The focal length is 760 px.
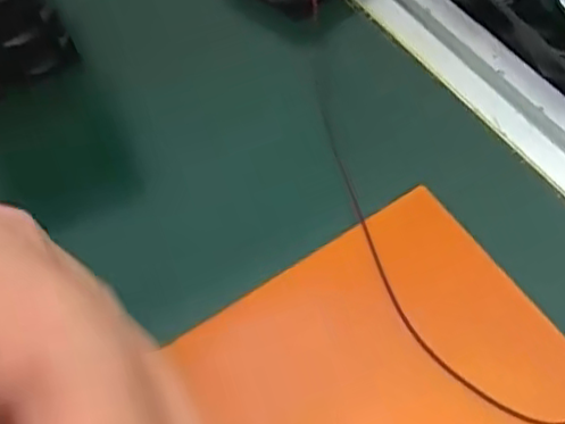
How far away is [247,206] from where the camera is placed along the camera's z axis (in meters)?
0.665

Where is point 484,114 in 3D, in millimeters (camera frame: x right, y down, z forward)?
(102, -49, 373)

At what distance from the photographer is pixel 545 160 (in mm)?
357

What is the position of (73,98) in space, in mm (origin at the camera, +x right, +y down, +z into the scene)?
(-124, -68, 472)

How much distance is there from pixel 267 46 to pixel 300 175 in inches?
4.74

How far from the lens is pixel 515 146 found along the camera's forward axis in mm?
362

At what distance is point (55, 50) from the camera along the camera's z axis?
441 millimetres

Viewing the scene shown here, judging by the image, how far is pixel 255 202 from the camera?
2.177ft

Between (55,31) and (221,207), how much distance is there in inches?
10.31

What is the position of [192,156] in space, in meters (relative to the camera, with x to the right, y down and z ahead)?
(-0.073, -0.046, 0.639)

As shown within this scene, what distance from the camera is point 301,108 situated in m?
0.577

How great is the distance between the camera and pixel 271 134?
0.623 metres

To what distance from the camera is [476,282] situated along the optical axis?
299 millimetres

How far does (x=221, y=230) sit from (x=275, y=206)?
0.174 feet

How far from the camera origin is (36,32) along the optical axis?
42.5cm

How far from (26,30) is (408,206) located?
231mm
